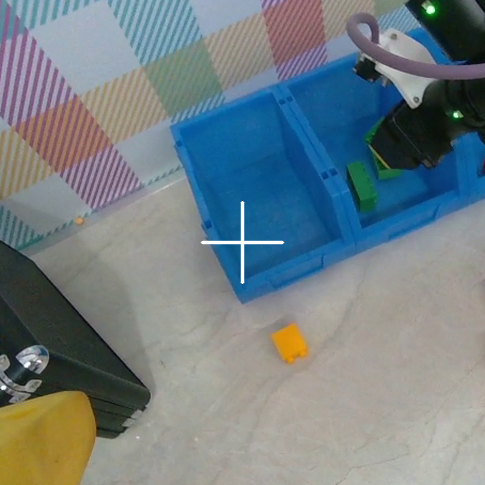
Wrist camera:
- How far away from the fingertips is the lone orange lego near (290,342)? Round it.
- 16 inches
